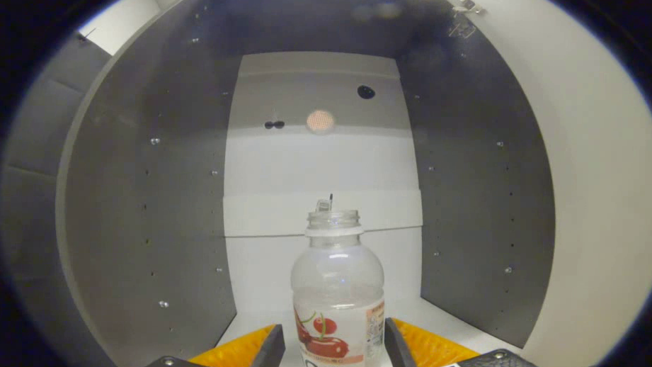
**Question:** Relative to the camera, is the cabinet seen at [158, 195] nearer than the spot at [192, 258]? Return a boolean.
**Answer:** true

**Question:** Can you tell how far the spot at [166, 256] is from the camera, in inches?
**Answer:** 6.7 in

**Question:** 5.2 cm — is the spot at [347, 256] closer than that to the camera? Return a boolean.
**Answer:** false

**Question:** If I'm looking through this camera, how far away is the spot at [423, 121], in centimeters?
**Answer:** 38.8 cm

